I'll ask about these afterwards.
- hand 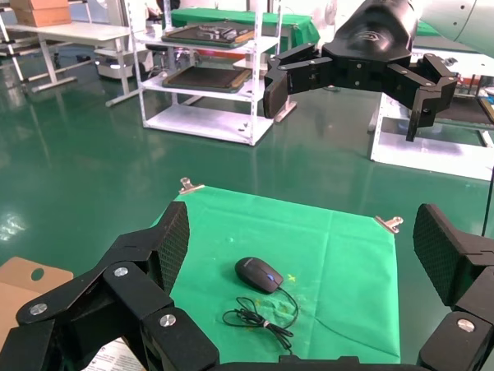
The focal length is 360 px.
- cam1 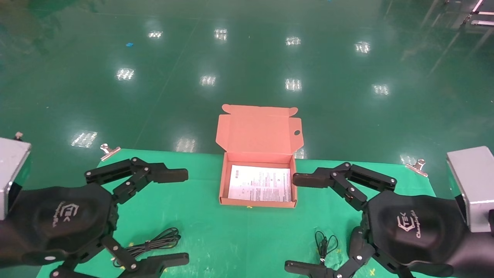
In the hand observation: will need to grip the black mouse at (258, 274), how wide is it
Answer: 2.2 inches
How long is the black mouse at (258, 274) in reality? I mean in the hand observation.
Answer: 3.8 inches
